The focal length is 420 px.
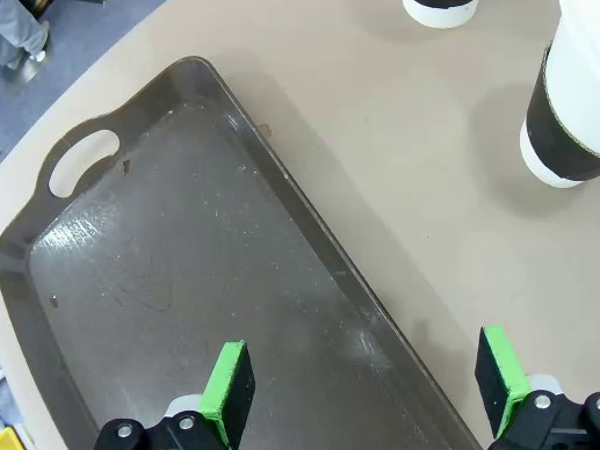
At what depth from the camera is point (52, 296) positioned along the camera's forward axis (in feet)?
1.11

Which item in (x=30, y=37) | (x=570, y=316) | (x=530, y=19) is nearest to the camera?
(x=570, y=316)

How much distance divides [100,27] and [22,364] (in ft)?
5.41

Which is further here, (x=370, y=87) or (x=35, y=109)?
(x=35, y=109)

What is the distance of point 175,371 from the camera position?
29.4 centimetres

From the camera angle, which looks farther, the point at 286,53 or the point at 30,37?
the point at 30,37

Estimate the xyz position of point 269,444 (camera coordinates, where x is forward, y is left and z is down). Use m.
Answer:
(0.269, 0.021, 0.155)

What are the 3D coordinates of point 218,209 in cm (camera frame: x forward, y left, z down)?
(30.4, 5.9, -1.1)

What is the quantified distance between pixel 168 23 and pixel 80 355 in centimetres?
31.1

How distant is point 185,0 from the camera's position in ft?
1.15

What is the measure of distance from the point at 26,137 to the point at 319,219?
1.137 ft

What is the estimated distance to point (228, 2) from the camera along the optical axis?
33.5 cm

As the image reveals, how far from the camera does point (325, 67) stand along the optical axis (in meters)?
0.30

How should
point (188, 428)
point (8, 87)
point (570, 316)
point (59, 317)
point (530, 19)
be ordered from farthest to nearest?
1. point (8, 87)
2. point (59, 317)
3. point (530, 19)
4. point (570, 316)
5. point (188, 428)

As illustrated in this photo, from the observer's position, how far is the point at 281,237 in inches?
11.37

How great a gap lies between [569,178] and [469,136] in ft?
0.25

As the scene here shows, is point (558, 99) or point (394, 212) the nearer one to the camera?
point (558, 99)

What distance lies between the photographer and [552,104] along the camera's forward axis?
0.558 feet

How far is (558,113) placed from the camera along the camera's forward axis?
16.6cm

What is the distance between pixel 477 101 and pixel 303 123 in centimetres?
12.7

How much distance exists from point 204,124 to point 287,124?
0.07 meters

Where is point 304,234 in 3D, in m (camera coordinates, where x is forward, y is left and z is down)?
(0.281, -0.003, 0.007)

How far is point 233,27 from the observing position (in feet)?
1.08
